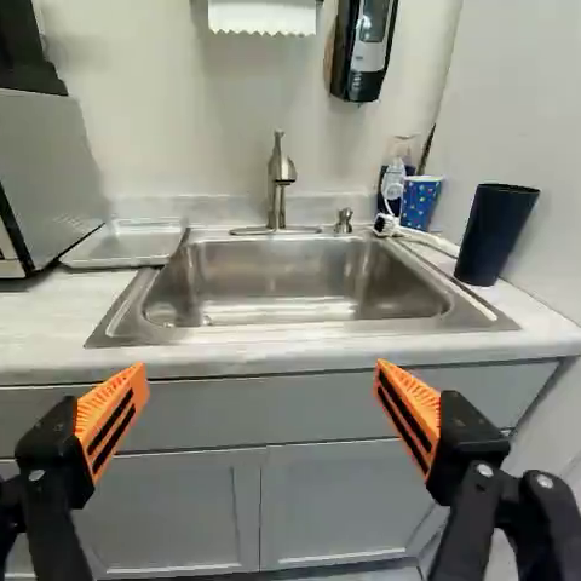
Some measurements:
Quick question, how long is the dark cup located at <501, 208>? approximately 17.2 cm
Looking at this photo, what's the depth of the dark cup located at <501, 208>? approximately 46.2 cm
